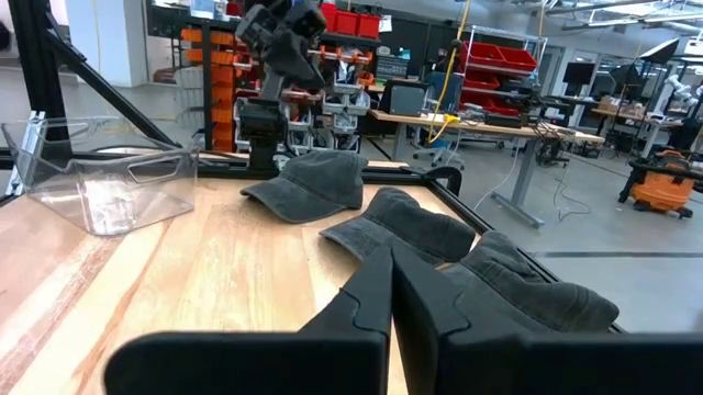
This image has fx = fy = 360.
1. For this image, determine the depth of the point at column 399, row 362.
It's roughly 0.3 meters from the lens.
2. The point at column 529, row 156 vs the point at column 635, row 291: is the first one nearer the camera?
no
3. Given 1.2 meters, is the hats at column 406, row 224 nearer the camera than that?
yes
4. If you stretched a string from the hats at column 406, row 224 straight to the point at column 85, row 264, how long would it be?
The distance is about 0.4 meters.
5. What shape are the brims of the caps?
Curved, like a rounded crescent
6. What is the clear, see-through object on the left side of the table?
It is a transparent plastic bin.
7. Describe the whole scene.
Three dark grey caps lie on a light wooden tabletop beside a clear plastic bin, with black gripper fingers in the foreground. A dark robot arm stands at the far side of the table. Behind it is a workshop with desks, red and orange storage bins and a pale floor.
